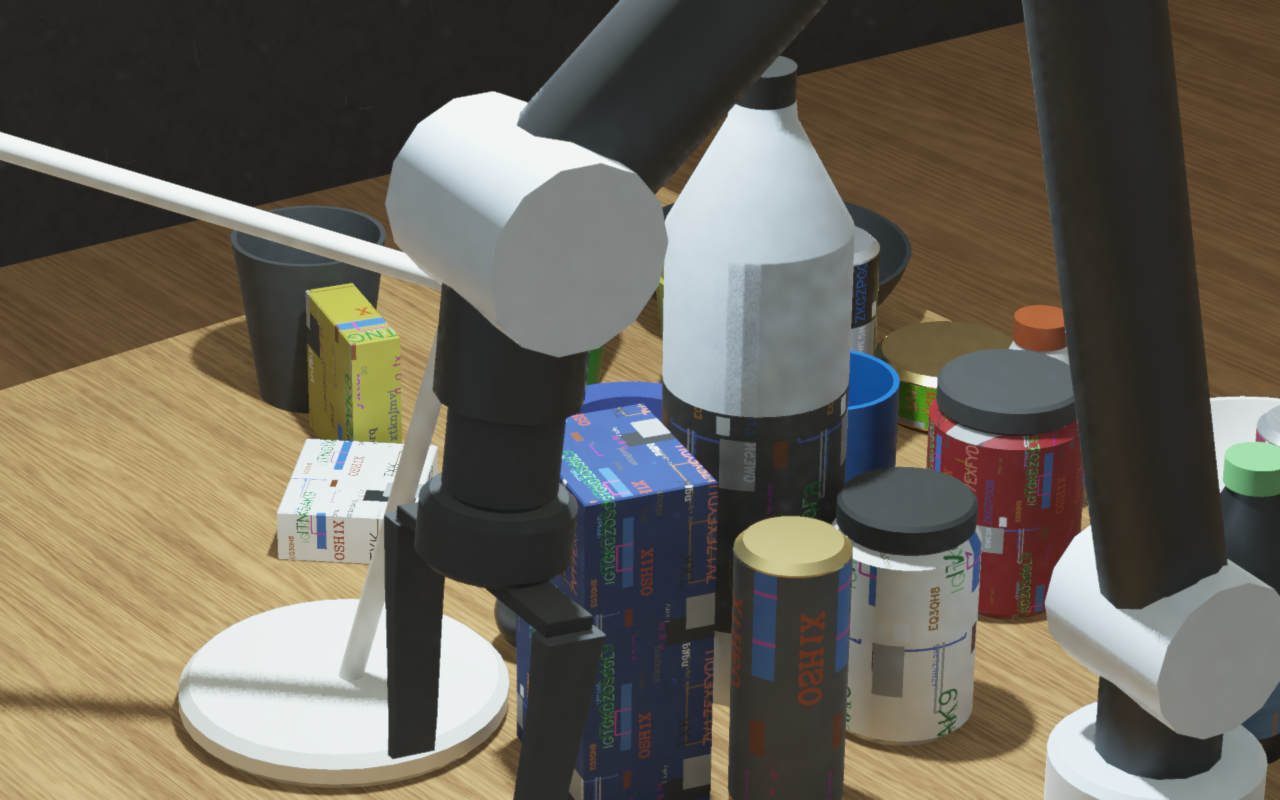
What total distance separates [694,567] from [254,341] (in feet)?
1.599

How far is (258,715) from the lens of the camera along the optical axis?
1.706 m

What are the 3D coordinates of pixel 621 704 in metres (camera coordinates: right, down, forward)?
(-0.008, 0.136, 1.635)

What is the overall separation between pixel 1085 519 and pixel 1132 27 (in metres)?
0.533

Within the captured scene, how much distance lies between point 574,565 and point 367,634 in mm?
157

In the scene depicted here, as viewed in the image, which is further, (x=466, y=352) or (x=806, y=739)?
(x=806, y=739)

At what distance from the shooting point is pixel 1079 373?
154.5cm

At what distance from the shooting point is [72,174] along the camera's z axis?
5.392ft

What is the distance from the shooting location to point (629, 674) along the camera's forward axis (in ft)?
5.346

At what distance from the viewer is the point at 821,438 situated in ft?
5.587

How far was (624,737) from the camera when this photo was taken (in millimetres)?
1643

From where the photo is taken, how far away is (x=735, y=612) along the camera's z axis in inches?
64.11

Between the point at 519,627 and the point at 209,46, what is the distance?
2.937 metres

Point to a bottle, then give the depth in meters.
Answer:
(759, 327), 1.665 meters

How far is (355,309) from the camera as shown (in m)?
1.964

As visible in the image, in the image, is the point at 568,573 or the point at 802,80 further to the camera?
the point at 802,80

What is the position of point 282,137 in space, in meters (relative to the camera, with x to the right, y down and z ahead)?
(-0.455, -0.334, 4.653)

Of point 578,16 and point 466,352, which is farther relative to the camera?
point 578,16

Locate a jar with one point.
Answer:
[1012,467]
